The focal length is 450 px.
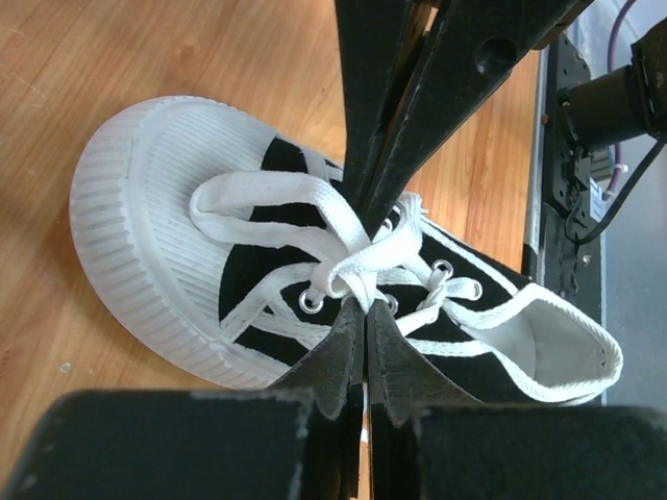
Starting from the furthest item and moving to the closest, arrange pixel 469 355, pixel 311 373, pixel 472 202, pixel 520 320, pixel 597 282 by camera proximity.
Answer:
pixel 597 282 → pixel 472 202 → pixel 520 320 → pixel 469 355 → pixel 311 373

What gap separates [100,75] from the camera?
176 millimetres

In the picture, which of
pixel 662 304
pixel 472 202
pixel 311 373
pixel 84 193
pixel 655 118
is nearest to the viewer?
pixel 311 373

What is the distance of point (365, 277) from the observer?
0.418 ft

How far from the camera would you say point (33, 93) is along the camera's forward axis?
0.531 ft

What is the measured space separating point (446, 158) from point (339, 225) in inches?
7.65

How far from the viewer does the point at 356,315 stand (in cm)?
12.7

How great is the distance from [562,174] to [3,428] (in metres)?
0.402

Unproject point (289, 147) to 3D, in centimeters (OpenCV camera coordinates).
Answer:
(-1.6, -3.8, 17.0)

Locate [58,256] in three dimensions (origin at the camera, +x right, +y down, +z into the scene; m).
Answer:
(-0.091, 0.002, 0.157)

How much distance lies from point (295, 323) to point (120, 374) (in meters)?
0.064

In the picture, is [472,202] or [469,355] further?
[472,202]

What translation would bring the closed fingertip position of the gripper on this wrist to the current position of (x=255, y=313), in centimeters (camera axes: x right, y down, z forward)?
(-3.6, 0.2, 0.2)

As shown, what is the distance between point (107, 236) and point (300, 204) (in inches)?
2.37

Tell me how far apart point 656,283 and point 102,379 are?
575 millimetres

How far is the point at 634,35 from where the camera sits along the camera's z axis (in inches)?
24.63

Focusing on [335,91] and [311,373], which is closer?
[311,373]

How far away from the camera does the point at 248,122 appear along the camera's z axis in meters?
0.165

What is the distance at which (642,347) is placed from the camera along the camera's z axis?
44.1 centimetres

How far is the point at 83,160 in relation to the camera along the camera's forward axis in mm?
146

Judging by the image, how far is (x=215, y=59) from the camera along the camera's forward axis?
0.676 ft

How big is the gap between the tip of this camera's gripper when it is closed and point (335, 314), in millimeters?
18

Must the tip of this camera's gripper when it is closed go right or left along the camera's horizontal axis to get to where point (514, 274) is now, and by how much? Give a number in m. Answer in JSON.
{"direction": "right", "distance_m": 0.069}

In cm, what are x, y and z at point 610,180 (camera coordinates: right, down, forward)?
(29.5, -7.4, 45.6)

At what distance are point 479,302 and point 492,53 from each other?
0.108 meters

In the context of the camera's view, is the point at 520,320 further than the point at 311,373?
Yes

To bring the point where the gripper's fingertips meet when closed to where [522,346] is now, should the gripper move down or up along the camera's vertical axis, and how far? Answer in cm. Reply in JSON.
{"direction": "down", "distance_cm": 3.6}
